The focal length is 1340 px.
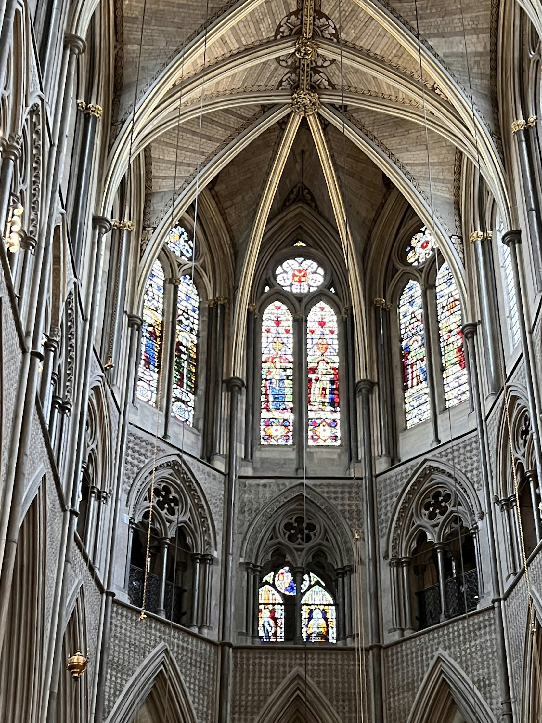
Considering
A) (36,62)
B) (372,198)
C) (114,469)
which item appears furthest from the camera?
(372,198)

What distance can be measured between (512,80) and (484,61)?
1.25 metres

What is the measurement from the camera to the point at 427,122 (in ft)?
89.4

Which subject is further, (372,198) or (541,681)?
(372,198)

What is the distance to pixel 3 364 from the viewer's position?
16731 mm

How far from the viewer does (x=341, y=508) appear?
2790 cm

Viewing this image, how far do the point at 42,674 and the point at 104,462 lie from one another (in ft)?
19.1

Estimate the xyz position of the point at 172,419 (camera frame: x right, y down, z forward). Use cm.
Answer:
(-202, 120, 2773)

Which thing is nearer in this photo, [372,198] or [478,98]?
[478,98]

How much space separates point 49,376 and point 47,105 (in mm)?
3951

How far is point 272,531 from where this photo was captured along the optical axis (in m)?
27.8

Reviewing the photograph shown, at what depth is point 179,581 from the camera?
1035 inches

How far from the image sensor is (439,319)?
29.4m

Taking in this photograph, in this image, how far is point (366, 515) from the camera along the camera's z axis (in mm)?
27613

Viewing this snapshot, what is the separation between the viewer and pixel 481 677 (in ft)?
78.4

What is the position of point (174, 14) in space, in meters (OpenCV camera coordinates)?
(-1.85, -6.71, 26.57)

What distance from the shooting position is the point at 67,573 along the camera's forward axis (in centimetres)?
2090

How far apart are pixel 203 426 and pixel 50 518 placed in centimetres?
891

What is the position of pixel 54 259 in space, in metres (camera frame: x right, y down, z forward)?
(-3.27, -1.54, 20.61)

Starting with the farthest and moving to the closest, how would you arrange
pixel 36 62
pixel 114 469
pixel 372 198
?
pixel 372 198, pixel 114 469, pixel 36 62

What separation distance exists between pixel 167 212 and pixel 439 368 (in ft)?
21.6

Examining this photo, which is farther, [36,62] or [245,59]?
[245,59]

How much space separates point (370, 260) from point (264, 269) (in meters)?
2.46
